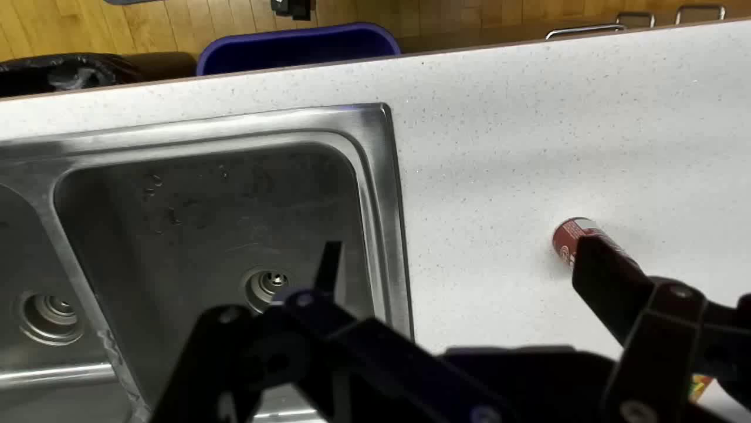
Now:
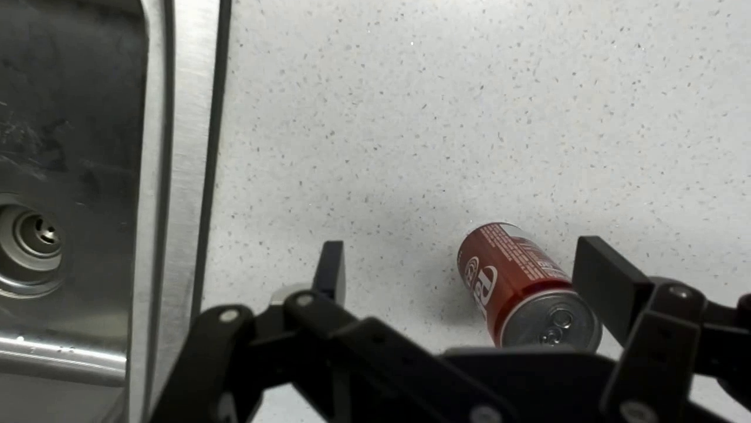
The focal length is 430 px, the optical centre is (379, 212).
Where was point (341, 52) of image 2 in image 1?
[458, 157]
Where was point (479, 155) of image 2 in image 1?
[551, 184]
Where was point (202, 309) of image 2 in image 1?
[414, 308]
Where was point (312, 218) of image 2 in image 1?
[462, 246]
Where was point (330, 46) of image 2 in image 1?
[451, 156]
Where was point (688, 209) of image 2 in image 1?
[696, 174]
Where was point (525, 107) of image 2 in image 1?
[573, 150]
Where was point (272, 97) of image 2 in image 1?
[426, 191]
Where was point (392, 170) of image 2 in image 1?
[502, 208]
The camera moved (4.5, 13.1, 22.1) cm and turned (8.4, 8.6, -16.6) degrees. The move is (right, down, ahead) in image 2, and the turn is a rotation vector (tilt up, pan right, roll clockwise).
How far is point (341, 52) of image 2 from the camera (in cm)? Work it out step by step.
Match in image 1: (458, 157)
Lens distortion: small
Without the rotation = (458, 157) rotated by (-8.4, -8.6, 16.6) degrees = (396, 235)
Shift in y = 235 - 52 = 183 px
Pixels from centre = 235 - 212 = 23 px
Depth = (focal length * move down - pixels from centre * move ahead) / shift = (430 * 13.1 - 23 * 22.1) / 183 = (5633 - 508.3) / 183 = 5124.7 / 183 = 28.0 cm
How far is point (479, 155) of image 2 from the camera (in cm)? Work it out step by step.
Match in image 1: (551, 184)
Lens distortion: small
Without the rotation = (551, 184) rotated by (-8.4, -8.6, 16.6) degrees = (474, 286)
Shift in y = 286 - 155 = 131 px
Pixels from centre = 286 - 212 = 74 px
Depth = (focal length * move down - pixels from centre * move ahead) / shift = (430 * 13.1 - 74 * 22.1) / 131 = (5633 - 1635.4) / 131 = 3997.6 / 131 = 30.5 cm
